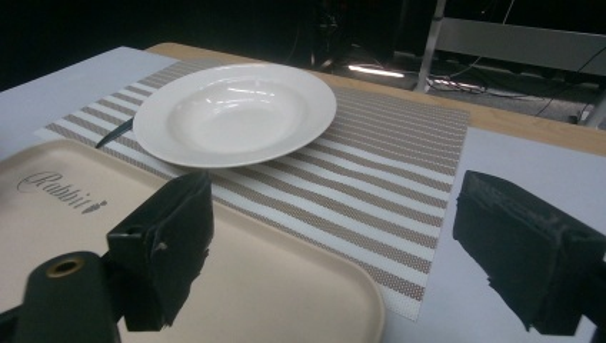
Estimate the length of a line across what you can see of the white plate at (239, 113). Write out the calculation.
Real size ≈ 20.6 cm
Opposite edges: (135, 132), (335, 98)
Apparent size = √((335 − 135)² + (132 − 98)²) = 203 px
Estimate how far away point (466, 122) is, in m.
0.37
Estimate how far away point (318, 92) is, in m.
0.36
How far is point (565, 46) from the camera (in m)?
1.28
